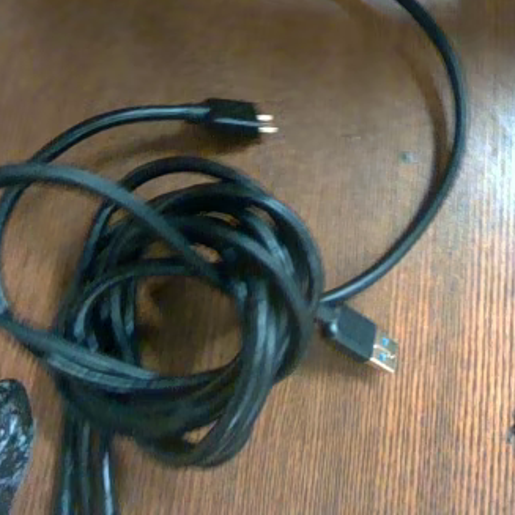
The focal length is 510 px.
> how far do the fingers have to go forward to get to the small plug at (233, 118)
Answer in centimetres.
~12.5cm
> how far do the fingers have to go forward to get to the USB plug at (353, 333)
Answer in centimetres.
~7.6cm
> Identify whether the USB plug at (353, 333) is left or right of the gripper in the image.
Right
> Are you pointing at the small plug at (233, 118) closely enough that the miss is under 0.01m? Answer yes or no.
No
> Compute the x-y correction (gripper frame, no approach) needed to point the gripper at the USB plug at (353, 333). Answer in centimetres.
Right by 2.4cm, down by 3.9cm
